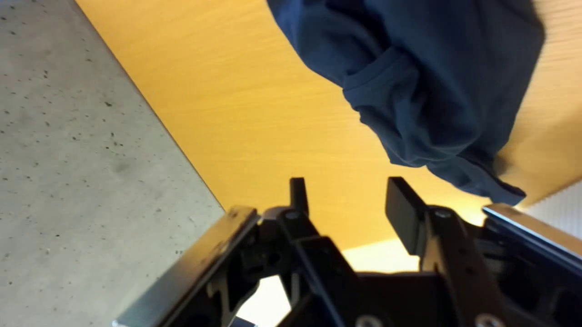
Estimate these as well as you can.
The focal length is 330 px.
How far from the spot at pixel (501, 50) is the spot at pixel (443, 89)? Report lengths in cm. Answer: Roughly 6 cm
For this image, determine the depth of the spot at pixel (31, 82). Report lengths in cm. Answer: Roughly 46 cm
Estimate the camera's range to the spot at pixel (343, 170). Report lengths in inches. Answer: Roughly 19 in
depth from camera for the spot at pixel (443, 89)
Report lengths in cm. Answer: Roughly 25 cm
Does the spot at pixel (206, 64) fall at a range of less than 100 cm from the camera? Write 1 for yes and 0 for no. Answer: 1
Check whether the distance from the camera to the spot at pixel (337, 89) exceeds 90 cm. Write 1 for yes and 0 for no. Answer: 0
